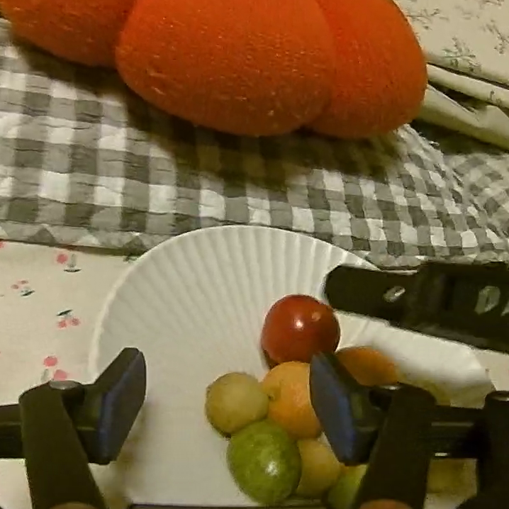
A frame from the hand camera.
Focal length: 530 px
> Which way across the photo must the white ribbed plate at (x=193, y=303) be dragged so that it reaches the red tomato at (x=300, y=328)? Answer right or left.
Right
> Which direction in the image, down or up, should the white ribbed plate at (x=193, y=303) be moved toward the pale round fruit at (x=237, y=402)?
Down
> Given a maximum jaw aperture of 2.1cm, is the red tomato at (x=300, y=328) too wide to be grasped between the jaws? Yes or no?
Yes
